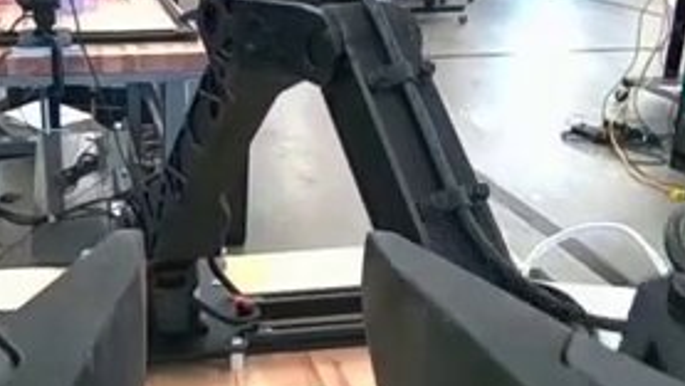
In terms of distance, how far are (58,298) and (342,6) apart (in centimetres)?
39.3

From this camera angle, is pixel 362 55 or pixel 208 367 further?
pixel 208 367

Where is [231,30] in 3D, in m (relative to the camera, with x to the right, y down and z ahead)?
(-0.070, -0.101, 0.496)

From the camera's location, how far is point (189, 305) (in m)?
0.69

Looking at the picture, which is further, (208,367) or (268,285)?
(268,285)

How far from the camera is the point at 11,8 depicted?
205.4cm

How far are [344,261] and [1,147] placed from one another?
95.40 inches

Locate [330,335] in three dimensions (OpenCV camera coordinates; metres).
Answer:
(-0.014, 0.126, 0.740)

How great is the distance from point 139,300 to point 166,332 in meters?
0.62

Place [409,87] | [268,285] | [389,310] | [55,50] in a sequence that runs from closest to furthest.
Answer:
[389,310] → [409,87] → [268,285] → [55,50]

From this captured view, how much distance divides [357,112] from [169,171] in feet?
0.75

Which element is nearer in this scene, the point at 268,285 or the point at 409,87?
the point at 409,87

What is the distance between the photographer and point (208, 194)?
0.62 metres

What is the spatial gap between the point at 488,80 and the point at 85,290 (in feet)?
16.33

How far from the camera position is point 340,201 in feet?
10.55

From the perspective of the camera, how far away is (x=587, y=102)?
14.966ft

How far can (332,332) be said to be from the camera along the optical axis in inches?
29.16

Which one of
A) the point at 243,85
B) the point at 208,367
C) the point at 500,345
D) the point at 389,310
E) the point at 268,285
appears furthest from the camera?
the point at 268,285

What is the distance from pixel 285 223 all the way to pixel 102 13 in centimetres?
120.9

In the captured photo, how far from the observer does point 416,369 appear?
9.4 centimetres

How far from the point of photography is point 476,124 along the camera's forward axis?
412.7cm

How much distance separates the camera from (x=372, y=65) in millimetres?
449

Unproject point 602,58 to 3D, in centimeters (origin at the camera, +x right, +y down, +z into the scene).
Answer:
(156.5, -84.3, 528.3)
